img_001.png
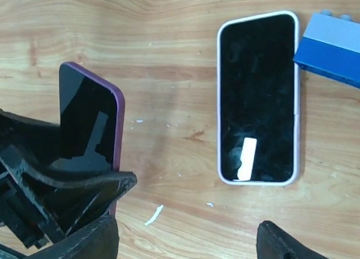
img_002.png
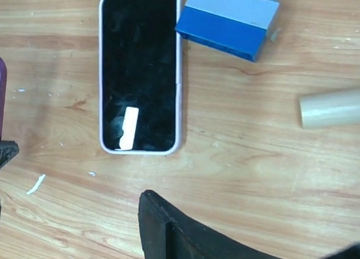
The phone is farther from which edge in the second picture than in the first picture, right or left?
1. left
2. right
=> 2.
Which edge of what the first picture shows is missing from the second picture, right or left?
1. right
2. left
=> 2.
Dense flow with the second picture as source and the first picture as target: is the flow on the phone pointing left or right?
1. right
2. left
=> 1.
